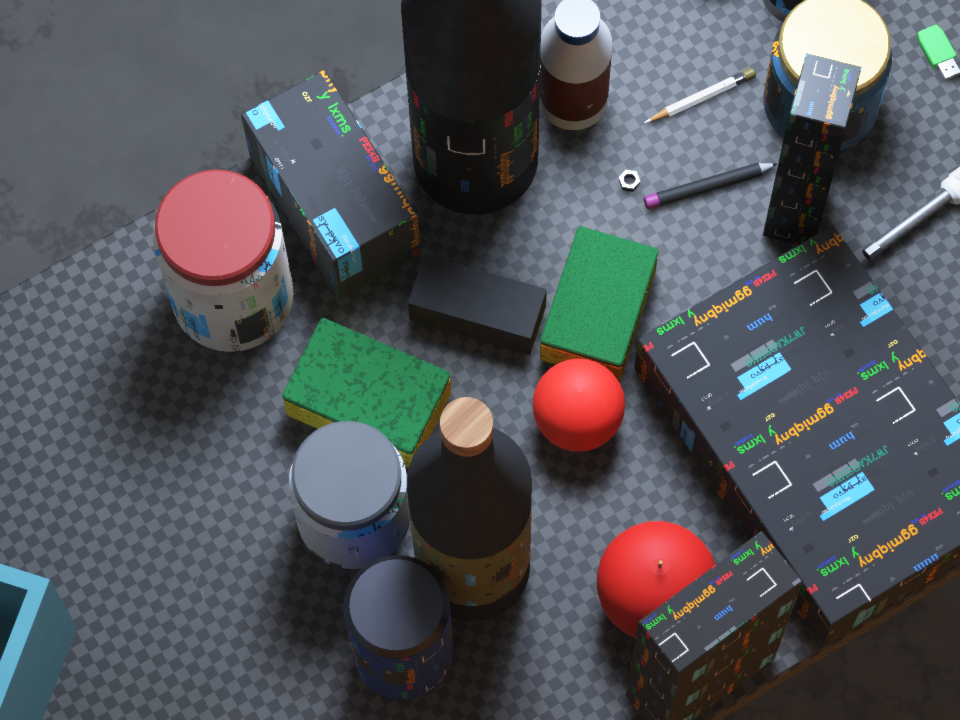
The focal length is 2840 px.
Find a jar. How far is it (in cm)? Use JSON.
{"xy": [223, 260], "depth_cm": 182.5}
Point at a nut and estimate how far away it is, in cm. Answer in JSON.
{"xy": [631, 175], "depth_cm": 198.4}
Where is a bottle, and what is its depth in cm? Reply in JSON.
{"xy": [575, 66], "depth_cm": 191.0}
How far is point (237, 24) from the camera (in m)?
2.76
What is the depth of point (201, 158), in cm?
271.4
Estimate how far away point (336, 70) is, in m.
2.74
